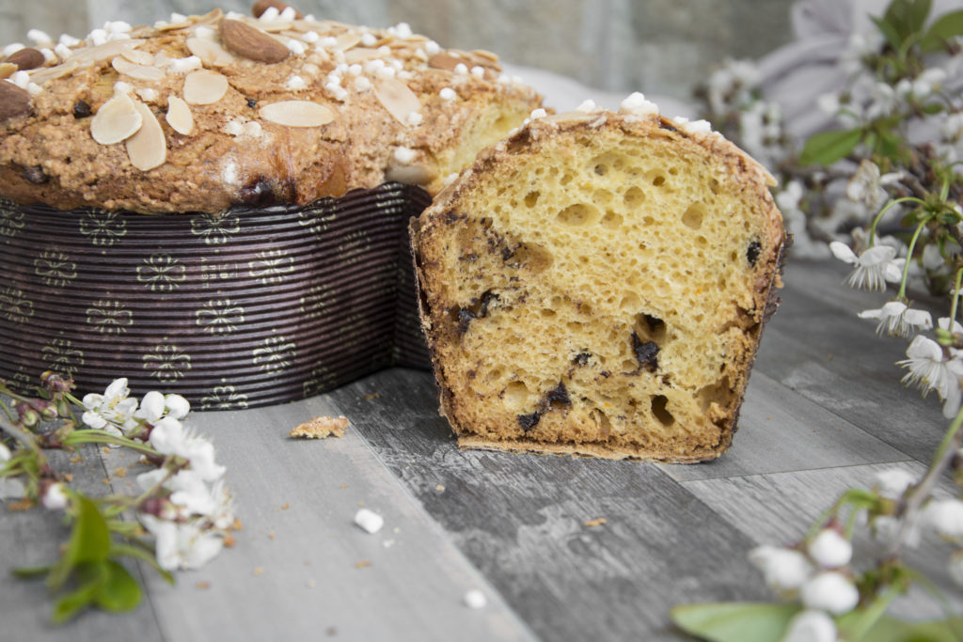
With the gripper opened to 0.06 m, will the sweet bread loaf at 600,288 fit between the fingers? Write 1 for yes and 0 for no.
0
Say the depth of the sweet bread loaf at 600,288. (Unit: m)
The distance from the camera to the sweet bread loaf at 600,288 is 0.383 m.
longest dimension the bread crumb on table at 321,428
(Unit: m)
The length of the bread crumb on table at 321,428 is about 0.018 m.
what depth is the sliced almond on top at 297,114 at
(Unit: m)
The camera is separated from the sliced almond on top at 297,114 by 0.400 m.
